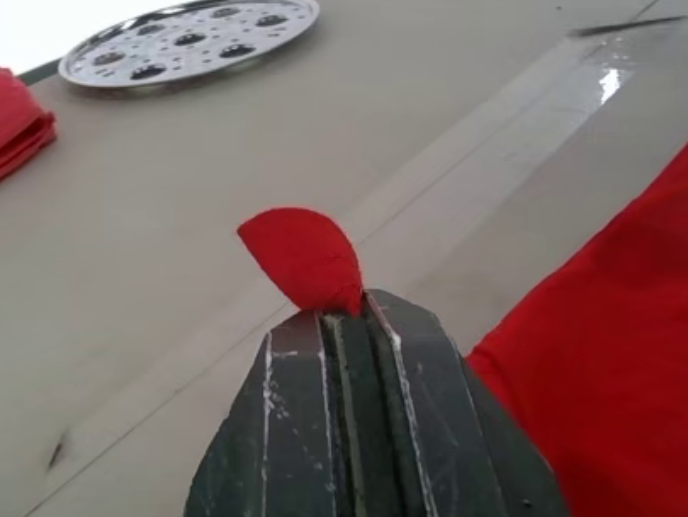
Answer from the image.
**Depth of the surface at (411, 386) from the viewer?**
2.7 inches

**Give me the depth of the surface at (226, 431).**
2.6 inches

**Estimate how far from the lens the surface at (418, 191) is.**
11.8 inches

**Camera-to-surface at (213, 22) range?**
22.5 inches

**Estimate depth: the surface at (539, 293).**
8.4 inches

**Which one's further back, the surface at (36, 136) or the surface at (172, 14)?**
the surface at (172, 14)

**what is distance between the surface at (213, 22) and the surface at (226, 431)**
22.0 inches

